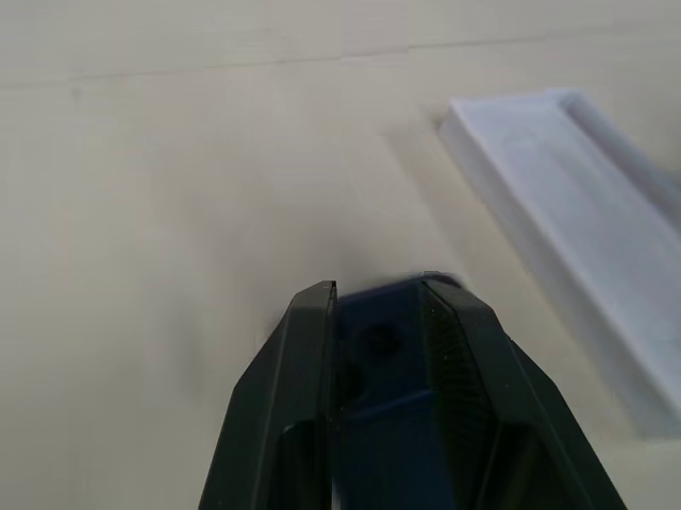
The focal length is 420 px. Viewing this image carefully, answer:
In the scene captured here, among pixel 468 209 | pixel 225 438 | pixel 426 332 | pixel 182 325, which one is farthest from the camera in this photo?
pixel 468 209

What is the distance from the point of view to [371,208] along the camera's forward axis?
0.194 m

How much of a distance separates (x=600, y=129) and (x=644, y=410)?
0.170 meters

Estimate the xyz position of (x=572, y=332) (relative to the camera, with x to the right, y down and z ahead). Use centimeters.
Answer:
(9.6, 3.1, 17.3)

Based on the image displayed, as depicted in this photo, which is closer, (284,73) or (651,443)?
(651,443)

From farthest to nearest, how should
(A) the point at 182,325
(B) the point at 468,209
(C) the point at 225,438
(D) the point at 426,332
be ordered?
(B) the point at 468,209 → (A) the point at 182,325 → (D) the point at 426,332 → (C) the point at 225,438

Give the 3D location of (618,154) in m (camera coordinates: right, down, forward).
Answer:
(0.160, -0.059, 0.241)

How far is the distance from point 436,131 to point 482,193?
4.7 centimetres

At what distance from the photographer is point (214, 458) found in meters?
0.057

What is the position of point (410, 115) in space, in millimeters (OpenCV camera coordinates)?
(39, -80, 236)

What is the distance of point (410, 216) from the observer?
0.196 meters

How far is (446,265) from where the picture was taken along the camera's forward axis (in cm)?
18.4

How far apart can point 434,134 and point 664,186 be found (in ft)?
0.431

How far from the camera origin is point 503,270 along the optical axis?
7.34 inches

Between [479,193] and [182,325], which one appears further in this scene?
[479,193]

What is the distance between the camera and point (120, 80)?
0.719 ft

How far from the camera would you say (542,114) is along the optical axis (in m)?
0.251

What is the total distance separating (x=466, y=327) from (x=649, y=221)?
0.202m

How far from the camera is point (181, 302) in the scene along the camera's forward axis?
152mm

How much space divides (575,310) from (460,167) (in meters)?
0.089

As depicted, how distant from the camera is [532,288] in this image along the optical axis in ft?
0.602

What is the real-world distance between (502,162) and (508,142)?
1.8cm
